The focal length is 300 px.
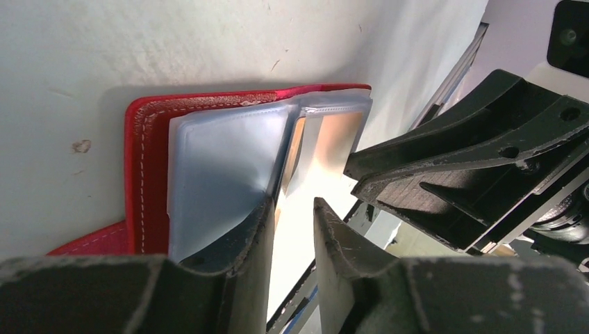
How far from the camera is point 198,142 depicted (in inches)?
3.88

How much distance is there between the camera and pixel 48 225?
0.251 ft

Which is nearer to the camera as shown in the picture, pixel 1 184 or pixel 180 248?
pixel 1 184

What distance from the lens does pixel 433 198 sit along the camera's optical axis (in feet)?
0.581

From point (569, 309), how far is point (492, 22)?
25.32 inches

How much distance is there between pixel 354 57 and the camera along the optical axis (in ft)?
0.566

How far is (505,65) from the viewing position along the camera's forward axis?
55.9 centimetres

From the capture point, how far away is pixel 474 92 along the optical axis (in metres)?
0.192

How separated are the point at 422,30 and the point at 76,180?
0.267 m

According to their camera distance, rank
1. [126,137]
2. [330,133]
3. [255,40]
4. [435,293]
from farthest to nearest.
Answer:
[330,133] → [255,40] → [126,137] → [435,293]

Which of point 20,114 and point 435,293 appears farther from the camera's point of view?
point 20,114

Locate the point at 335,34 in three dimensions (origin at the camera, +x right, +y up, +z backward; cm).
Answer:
(1.9, 6.5, -14.5)

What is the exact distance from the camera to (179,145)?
93mm

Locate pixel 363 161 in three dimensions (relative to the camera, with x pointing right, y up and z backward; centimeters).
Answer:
(4.1, 0.4, -18.2)

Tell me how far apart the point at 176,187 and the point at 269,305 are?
0.627 feet

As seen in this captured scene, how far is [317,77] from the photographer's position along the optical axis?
14.9 cm

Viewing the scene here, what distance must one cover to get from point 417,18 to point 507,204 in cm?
15.0

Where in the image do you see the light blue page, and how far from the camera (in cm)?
(222,167), 11.2 cm
